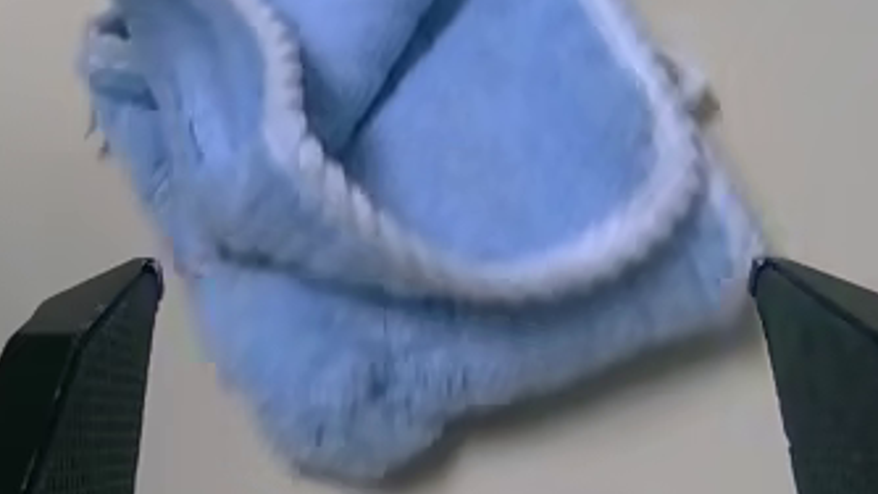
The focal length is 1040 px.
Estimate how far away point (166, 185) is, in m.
0.272
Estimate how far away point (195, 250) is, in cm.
25.9
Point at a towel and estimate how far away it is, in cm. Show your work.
Pixel: (432, 185)
Edge pixels: (168, 248), (634, 23)
Size in pixels = √((634 - 168)² + (248 - 23)²) = 517 px
Physical size ≈ 13.2 cm
Depth = focal length × physical size / size in pixels = 1040 × 13.2 / 517 = 26.6 cm
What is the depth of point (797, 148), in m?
0.247
